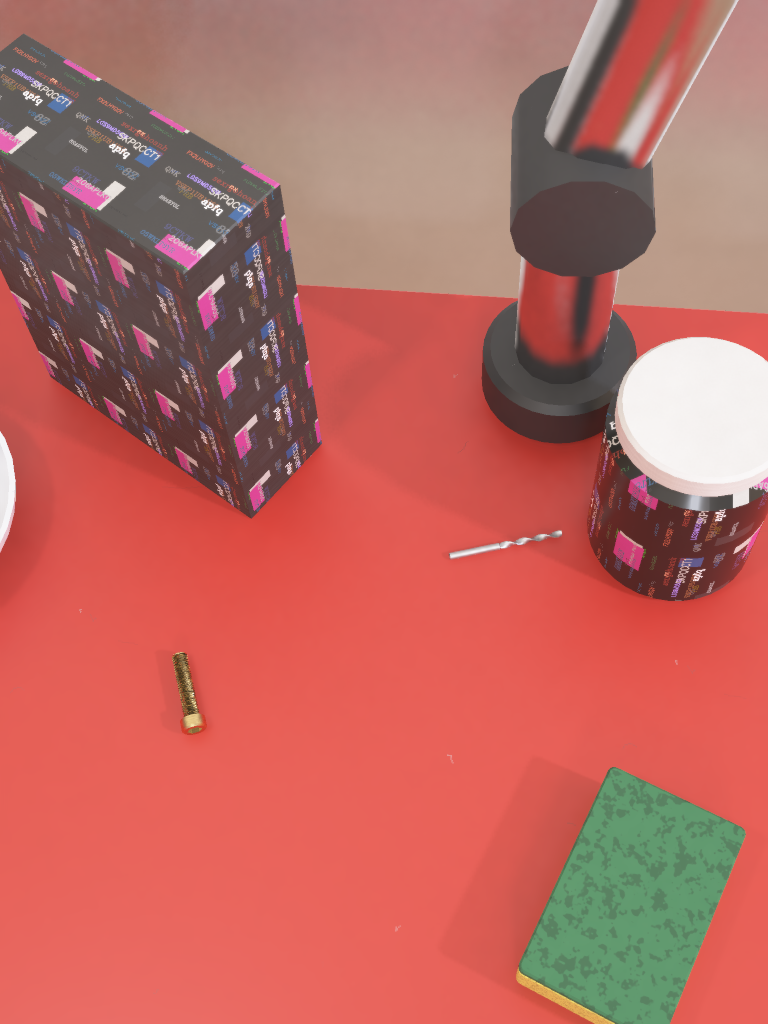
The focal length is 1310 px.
> Relative to the camera, is the sponge at (631, 905) farther off than the spot at (677, 233)? (yes/no)
no
> Is the spot at (656, 971) nearer the camera than the spot at (233, 496) is? (yes/no)
yes
> Okay, the spot at (543, 360) versus the jar at (682, 469): which one's closer to the camera?
the jar at (682, 469)
> The bolt at (187, 696) is how far from the camera? Round it.
25 inches
> The spot at (510, 283) — depth? Round it.
36 inches
> Quick one: depth of the spot at (299, 926)? Round it.
23 inches
> What's the distance to the spot at (54, 272) from the camera position? Round it.
24 inches
